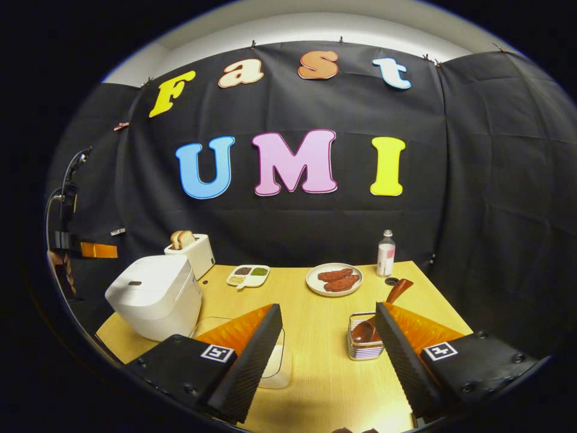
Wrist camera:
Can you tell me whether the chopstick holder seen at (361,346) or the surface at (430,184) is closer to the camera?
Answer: The chopstick holder seen at (361,346)
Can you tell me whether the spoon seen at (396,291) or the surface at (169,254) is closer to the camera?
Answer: The spoon seen at (396,291)
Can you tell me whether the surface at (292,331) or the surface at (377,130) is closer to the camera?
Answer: The surface at (292,331)
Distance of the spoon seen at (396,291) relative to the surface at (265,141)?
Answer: 0.774 meters
